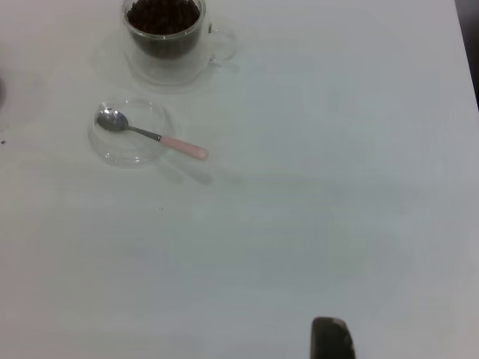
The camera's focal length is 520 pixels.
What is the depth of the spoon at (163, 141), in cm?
57.9
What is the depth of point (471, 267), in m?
0.496
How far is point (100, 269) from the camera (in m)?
0.483
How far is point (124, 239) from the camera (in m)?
0.498
